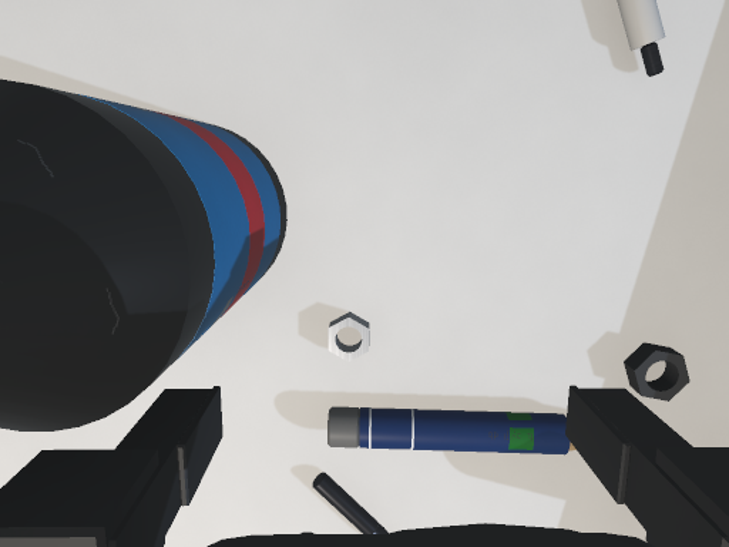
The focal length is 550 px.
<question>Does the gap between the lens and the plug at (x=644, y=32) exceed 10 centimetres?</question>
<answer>yes</answer>
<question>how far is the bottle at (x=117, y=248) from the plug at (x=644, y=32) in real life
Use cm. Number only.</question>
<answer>18</answer>
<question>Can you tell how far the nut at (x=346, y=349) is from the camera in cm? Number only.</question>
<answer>22</answer>
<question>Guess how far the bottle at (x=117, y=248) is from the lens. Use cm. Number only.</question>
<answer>9</answer>
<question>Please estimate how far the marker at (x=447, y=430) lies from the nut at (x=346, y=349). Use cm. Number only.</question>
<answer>5</answer>
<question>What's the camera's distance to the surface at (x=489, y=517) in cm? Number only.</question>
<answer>24</answer>
